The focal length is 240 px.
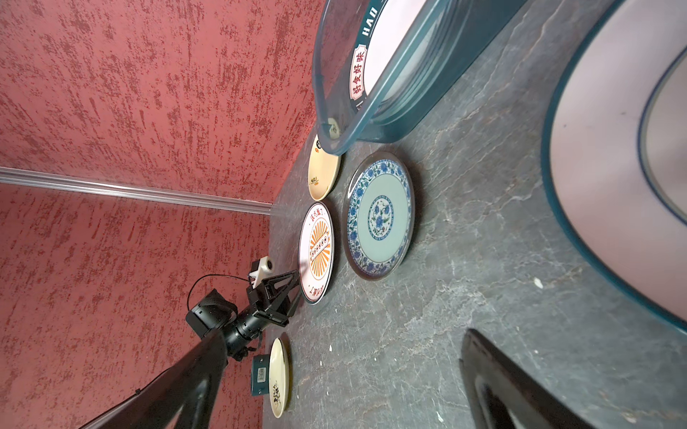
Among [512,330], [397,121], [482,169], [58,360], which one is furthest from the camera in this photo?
[58,360]

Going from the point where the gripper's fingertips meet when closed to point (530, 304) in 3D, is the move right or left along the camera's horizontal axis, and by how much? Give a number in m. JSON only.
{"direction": "right", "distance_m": 0.127}

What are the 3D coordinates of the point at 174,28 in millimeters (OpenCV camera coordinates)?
(-293, -301, 426)

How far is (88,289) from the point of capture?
70.1 cm

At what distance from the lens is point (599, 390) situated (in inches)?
4.98

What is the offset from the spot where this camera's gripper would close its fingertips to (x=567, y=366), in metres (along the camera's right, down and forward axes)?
(0.133, 0.035, 0.045)

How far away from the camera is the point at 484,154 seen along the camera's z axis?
7.78 inches

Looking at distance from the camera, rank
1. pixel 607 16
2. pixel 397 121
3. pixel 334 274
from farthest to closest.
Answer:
1. pixel 334 274
2. pixel 397 121
3. pixel 607 16

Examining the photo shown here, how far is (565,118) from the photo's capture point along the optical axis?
14.0cm

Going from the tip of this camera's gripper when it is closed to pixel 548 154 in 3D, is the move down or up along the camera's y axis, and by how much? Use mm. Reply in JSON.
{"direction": "up", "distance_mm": 81}

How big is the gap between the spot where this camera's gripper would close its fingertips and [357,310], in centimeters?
25.8

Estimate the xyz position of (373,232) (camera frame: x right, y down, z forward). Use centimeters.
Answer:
(4.5, 3.0, 32.1)

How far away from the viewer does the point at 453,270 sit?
21.1 cm

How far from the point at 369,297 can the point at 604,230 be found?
0.24 metres

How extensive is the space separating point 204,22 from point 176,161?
448 mm

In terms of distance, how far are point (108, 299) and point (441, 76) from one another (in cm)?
99.2

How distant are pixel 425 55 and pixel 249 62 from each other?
41.5 centimetres

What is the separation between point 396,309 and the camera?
0.27 m

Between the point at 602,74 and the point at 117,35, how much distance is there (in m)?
0.65

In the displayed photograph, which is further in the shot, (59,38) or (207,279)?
(207,279)

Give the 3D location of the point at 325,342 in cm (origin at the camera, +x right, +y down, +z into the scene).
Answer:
(-2.4, 21.6, 41.5)

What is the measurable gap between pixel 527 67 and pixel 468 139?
5.9 cm

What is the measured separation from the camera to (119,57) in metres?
0.46

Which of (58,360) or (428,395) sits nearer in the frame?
(428,395)

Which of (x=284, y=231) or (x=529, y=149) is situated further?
(x=284, y=231)

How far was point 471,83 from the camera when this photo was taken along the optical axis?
21.6cm

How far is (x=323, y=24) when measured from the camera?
1.168 ft
